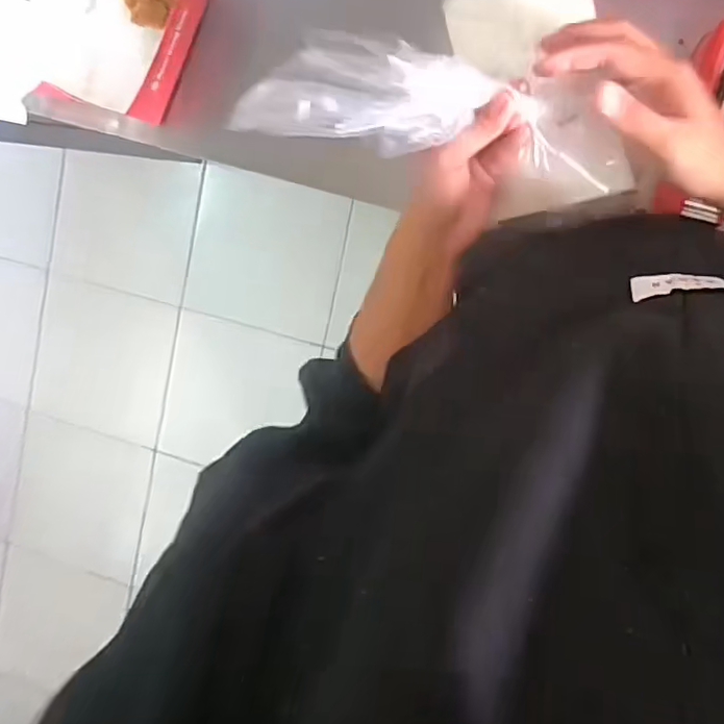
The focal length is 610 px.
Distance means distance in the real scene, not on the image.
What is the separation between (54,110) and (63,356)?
1.307 metres

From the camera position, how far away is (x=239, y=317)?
183.8 centimetres

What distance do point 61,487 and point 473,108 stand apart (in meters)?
2.011

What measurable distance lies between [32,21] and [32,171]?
4.053 ft

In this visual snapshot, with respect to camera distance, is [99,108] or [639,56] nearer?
[639,56]

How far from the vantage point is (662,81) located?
306 millimetres

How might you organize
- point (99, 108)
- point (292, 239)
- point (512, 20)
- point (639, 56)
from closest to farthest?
point (639, 56)
point (512, 20)
point (99, 108)
point (292, 239)

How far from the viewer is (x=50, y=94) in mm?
735

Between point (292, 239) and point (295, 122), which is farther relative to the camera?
point (292, 239)

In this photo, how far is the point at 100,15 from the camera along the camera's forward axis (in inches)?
28.76

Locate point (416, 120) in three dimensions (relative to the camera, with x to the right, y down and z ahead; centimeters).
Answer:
(3.4, -15.2, 36.0)

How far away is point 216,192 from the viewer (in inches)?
66.26

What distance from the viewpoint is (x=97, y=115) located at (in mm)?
774

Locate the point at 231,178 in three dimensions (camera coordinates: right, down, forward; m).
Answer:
(-0.340, -0.511, 1.678)

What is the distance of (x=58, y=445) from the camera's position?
2.015 meters

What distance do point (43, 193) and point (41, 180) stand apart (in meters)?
0.035

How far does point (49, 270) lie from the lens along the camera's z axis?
72.90 inches

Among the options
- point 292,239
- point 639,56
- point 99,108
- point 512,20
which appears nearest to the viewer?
point 639,56

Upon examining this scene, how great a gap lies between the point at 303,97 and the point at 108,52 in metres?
0.535

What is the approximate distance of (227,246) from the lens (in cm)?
176.0

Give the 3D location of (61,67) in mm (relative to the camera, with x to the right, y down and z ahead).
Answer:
(-342, -350, 733)

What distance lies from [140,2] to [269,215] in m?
1.121
